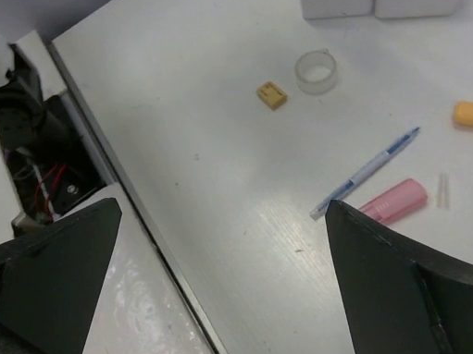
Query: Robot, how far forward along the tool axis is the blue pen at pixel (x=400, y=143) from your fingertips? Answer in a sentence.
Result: The approach-axis offset between the TCP and the blue pen at pixel (x=400, y=143) is 17.3 cm.
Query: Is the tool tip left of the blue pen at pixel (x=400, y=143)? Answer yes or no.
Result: Yes
